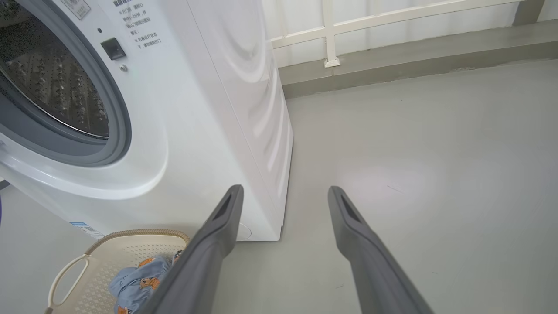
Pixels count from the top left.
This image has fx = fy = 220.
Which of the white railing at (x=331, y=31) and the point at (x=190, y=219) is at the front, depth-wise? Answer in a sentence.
Comparing the white railing at (x=331, y=31) with the point at (x=190, y=219), the nearer to the camera is the point at (x=190, y=219).
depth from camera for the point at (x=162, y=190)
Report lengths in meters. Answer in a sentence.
The camera sees the point at (x=162, y=190) at a depth of 0.406 m.
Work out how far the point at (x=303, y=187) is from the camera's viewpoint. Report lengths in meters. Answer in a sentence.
The point at (x=303, y=187) has a depth from the camera of 0.623 m.
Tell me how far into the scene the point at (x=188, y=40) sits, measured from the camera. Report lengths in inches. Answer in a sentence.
The distance between the lens and the point at (x=188, y=40) is 9.3 in.
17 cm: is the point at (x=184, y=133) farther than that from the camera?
Yep
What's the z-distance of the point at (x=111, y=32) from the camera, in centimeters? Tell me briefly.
The point at (x=111, y=32) sits 23.5 cm from the camera.
